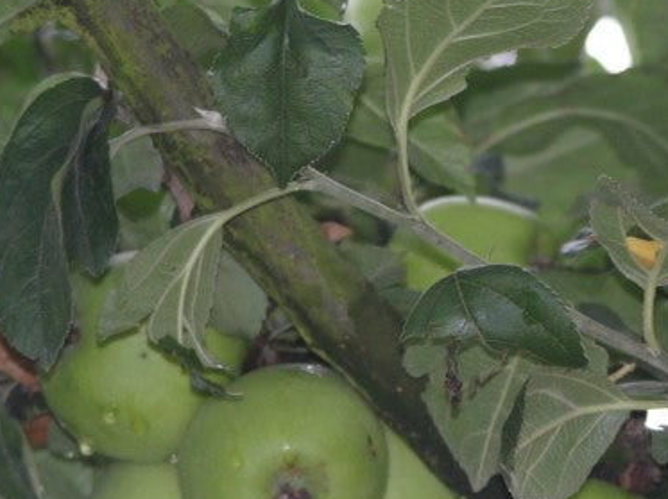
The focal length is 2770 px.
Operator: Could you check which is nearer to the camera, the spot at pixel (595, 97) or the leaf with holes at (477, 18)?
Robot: Pretty sure it's the leaf with holes at (477, 18).
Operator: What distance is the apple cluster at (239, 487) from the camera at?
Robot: The apple cluster at (239, 487) sits about 90.2 cm away.
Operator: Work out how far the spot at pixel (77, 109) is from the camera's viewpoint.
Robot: It's about 85.0 cm away.
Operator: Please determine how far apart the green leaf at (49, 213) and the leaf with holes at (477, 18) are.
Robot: Around 14.5 cm.
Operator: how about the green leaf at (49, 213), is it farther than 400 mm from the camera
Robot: Yes.
